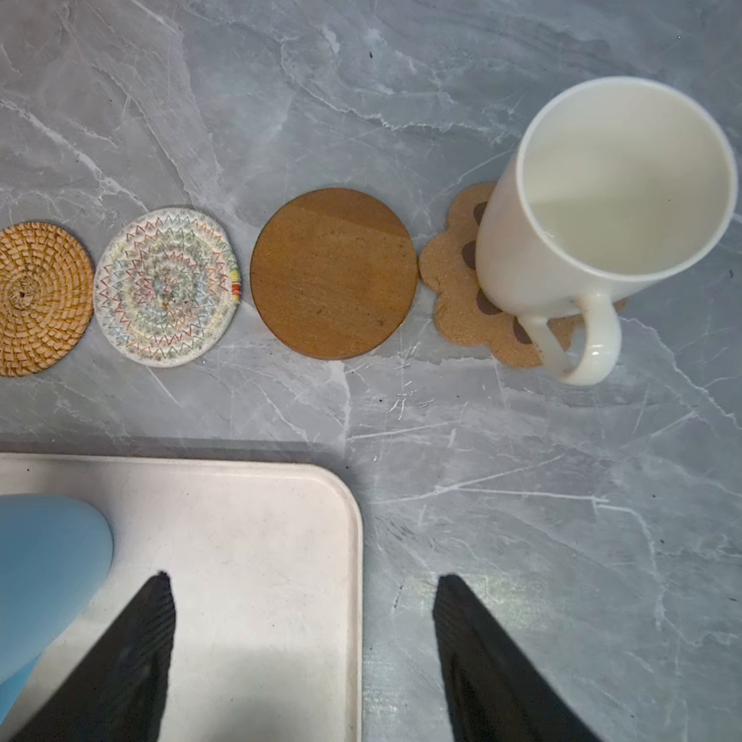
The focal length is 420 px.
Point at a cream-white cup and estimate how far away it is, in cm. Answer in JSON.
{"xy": [616, 191], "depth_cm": 21.0}
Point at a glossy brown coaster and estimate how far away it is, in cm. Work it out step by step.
Pixel: (335, 253)
Edge pixels: (273, 333), (393, 213)
Size in pixels = sqrt((393 - 273)^2 + (333 - 213)^2) = 170 px
Actual size: about 10.9 cm
Distance from the camera = focal length * actual size / size in pixels = 420 * 10.9 / 170 = 26.9 cm
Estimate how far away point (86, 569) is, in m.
0.234
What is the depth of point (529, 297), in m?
0.204
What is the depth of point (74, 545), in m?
0.227
